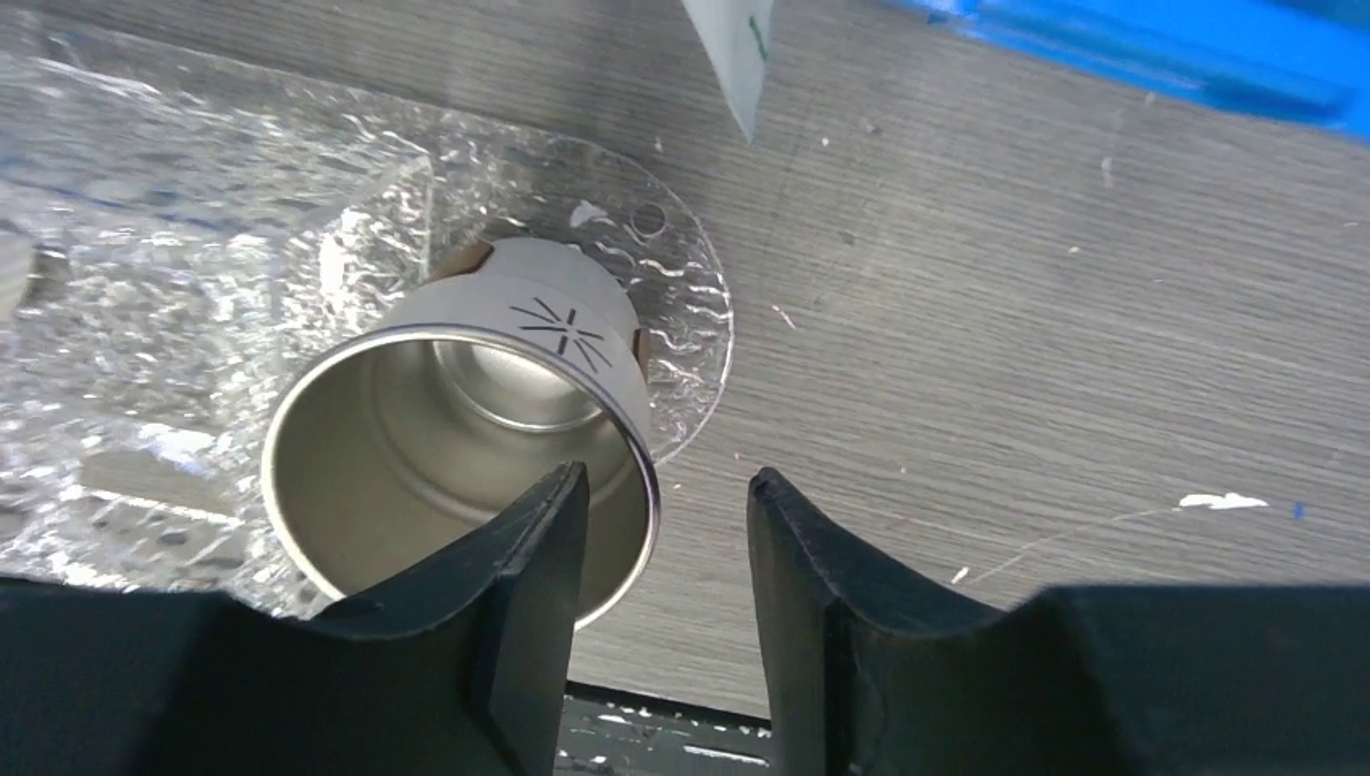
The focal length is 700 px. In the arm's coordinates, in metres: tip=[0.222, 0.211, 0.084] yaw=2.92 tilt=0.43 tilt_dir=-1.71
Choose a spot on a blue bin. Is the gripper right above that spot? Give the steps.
Blue bin: at (1252, 57)
Going straight down, the gripper lands at: (662, 481)
Error right in the image ~ 0.109 m
Error up in the image ~ 0.082 m
Image right, in the arm's axes = (cos(yaw), sin(yaw)) = (cos(2.92), sin(2.92)) = (-0.976, 0.220)
Image up, in the arm's axes = (-sin(yaw), cos(yaw)) = (-0.220, -0.976)
Move = error right * image right + error up * image up = 0.109 * (-0.976, 0.220) + 0.082 * (-0.220, -0.976) = (-0.124, -0.056) m
Target = tip + move = (0.222, 0.211) + (-0.124, -0.056) = (0.098, 0.155) m
Distance to move = sqrt((-0.124)**2 + (-0.056)**2) = 0.136 m
Lined up (within 0.02 m)? 0.136 >= 0.02, so no
